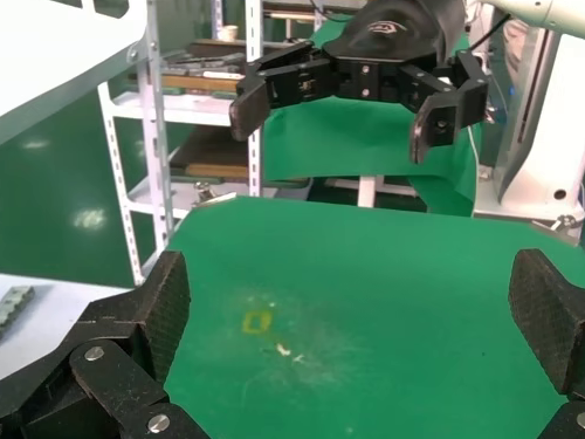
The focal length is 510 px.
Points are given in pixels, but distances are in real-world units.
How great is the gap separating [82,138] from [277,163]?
212.5 cm

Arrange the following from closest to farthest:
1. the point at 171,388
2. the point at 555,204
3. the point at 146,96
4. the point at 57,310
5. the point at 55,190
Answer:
the point at 171,388 → the point at 146,96 → the point at 57,310 → the point at 555,204 → the point at 55,190

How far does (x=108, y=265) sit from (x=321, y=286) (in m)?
1.648

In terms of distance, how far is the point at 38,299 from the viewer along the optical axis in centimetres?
76.5

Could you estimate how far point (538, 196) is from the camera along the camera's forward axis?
1.951 metres

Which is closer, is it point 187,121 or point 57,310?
point 57,310

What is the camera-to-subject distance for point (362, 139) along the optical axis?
1.350 metres

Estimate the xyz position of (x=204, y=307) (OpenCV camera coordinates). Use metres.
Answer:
(-0.102, 0.103, 0.595)

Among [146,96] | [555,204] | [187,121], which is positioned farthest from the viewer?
[555,204]

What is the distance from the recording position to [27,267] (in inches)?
81.05

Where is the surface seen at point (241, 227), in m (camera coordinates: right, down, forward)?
(-0.073, 0.012, 0.738)

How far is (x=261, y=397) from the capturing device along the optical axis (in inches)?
19.23

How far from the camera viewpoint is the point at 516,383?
1.686 feet

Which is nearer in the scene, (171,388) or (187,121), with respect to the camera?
(171,388)

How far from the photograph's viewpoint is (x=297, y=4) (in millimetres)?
2307

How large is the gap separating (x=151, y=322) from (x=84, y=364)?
2.2cm

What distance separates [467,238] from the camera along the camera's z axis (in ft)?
2.415

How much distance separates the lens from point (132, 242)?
1.780 m

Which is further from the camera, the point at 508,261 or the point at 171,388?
the point at 508,261

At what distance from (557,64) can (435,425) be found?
1672 mm

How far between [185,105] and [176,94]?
0.116 meters

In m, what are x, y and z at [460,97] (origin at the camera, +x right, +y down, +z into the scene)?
(0.086, -0.063, 0.260)

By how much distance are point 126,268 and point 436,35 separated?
6.302ft
